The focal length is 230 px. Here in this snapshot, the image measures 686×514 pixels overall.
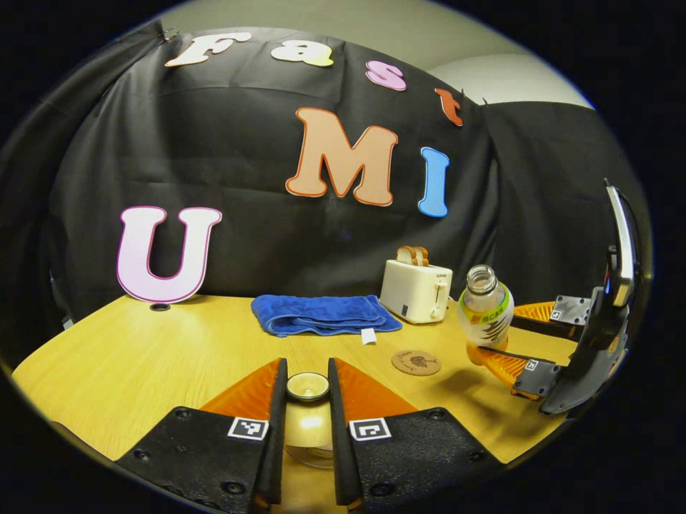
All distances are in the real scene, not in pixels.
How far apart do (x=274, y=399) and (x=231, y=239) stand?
538mm

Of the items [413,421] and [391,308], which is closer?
[413,421]

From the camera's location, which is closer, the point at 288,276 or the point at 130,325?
the point at 130,325

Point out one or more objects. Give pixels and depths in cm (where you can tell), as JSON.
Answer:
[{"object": "round cork coaster", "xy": [416, 362], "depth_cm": 32.7}, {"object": "round teacup lid", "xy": [308, 386], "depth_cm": 11.0}, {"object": "wooden table", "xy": [138, 364], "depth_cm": 17.7}, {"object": "cream toaster", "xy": [416, 289], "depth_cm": 53.4}, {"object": "uncapped plastic water bottle", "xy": [485, 314]}, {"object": "folded blue towel", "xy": [321, 314], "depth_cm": 46.7}]

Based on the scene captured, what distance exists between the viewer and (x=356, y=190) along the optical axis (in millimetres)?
644

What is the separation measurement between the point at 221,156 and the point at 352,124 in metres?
0.40

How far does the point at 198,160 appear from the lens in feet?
1.51

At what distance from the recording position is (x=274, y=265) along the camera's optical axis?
59.9cm

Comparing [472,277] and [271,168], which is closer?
[472,277]

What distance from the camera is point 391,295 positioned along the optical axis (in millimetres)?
628

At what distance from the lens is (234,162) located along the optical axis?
19.73 inches

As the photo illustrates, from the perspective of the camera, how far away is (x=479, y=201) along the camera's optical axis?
0.81 metres

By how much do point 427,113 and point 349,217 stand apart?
0.65 meters

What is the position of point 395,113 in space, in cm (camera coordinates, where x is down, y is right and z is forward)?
(-58.4, 21.4, 66.1)

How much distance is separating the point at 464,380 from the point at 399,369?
11.0 centimetres

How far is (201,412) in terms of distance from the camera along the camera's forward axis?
0.183 ft

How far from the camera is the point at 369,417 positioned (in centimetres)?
7.4

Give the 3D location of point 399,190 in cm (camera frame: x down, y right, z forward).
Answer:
(-24.8, 19.0, 71.3)
